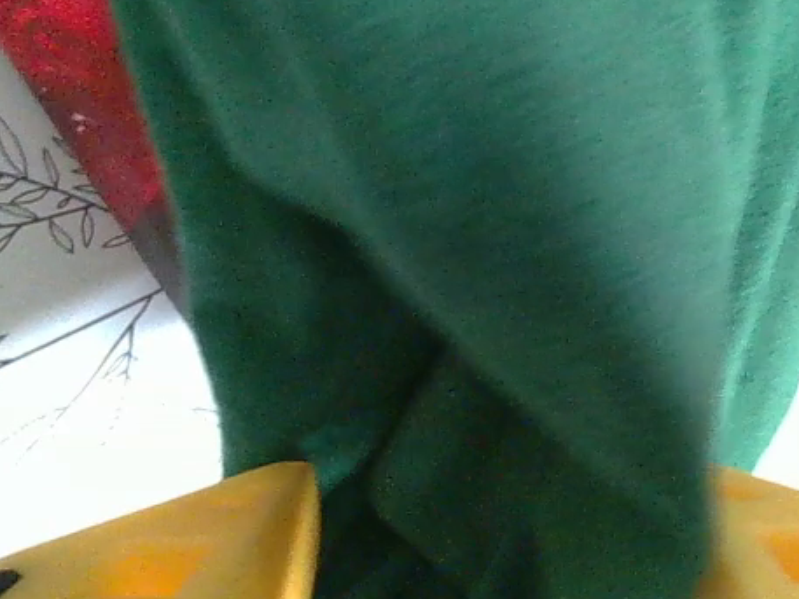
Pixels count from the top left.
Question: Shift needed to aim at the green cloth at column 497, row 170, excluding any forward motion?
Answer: 0.0 in right and 1.9 in up.

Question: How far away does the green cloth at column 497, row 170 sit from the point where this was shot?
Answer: 2.7 in.

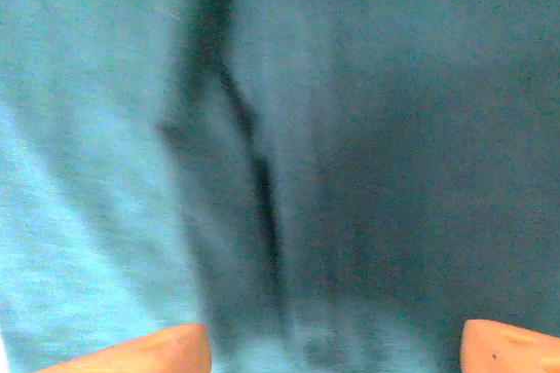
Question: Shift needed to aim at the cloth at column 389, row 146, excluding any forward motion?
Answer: 0.7 in right and 1.3 in up.

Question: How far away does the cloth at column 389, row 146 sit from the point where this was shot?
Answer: 4.7 in.

